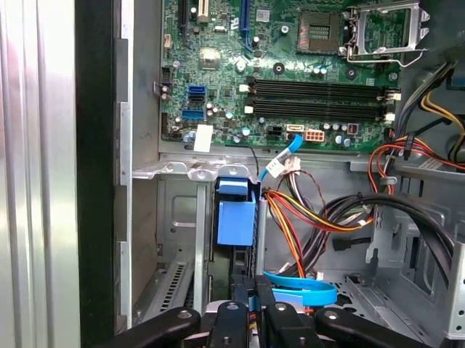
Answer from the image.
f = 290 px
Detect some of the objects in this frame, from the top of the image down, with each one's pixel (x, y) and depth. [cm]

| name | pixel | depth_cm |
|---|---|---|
| metal CPU socket bracket | [358, 16] | 28.4 |
| green motherboard | [259, 72] | 29.5 |
| black RAM slot | [261, 88] | 29.0 |
| black RAM slot | [261, 108] | 29.2 |
| blue cable | [297, 141] | 25.8 |
| red and yellow wire | [418, 146] | 26.8 |
| red and yellow wire | [296, 208] | 25.4 |
| metal computer case | [163, 208] | 32.6 |
| blue plastic drive bracket | [236, 220] | 16.9 |
| red and yellow wire | [285, 225] | 25.5 |
| black cable bundle | [441, 244] | 21.4 |
| blue plastic drive bracket | [302, 291] | 16.4 |

